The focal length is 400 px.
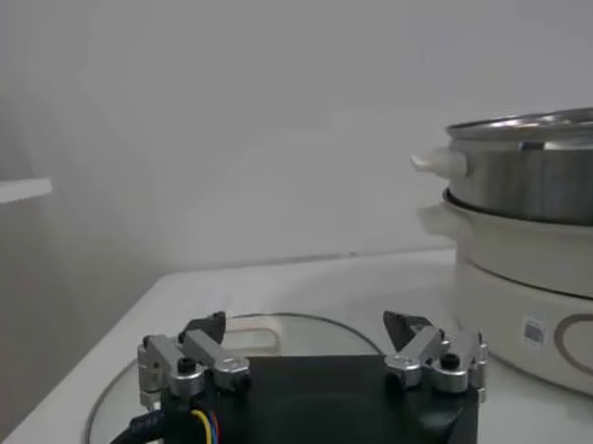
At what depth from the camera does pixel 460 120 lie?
65.3 cm

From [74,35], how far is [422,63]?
1.858 ft

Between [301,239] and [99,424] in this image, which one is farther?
[301,239]

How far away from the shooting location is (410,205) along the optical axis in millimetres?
694

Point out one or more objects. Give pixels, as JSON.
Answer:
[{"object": "glass lid", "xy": [257, 332]}]

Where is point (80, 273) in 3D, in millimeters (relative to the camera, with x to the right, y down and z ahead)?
(-422, 100, 756)

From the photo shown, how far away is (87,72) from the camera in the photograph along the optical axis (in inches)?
25.93

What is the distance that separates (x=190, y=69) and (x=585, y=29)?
0.61 m

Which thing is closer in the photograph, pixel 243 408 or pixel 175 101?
pixel 243 408

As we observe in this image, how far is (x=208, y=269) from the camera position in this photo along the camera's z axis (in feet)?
2.43

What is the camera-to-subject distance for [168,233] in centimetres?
72.7

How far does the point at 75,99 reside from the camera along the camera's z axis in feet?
2.20

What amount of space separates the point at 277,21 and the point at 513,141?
0.45m

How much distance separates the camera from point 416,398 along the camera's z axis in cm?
15.3

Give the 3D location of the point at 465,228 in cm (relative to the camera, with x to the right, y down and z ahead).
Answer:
(15.6, 0.6, 37.3)

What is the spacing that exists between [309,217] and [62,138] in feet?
1.51

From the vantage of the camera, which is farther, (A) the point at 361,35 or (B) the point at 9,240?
(B) the point at 9,240

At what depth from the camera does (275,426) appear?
0.14m
